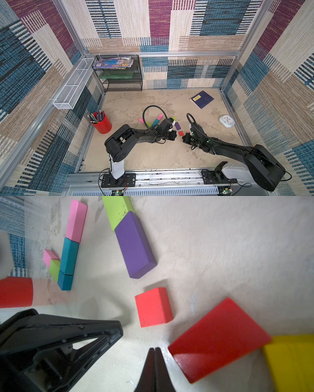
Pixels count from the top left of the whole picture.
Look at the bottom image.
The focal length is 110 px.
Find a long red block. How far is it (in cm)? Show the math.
Pixel: (219, 340)
Endpoints: (179, 366), (251, 317)
Apparent size = sqrt((251 - 179)^2 + (366 - 317)^2) = 87 px
Real size: about 6.0 cm
Distance = focal length * real size / apparent size = 110 * 6.0 / 87 = 7.6 cm
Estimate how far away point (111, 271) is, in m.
0.157
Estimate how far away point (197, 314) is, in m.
0.094
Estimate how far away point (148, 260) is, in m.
0.104
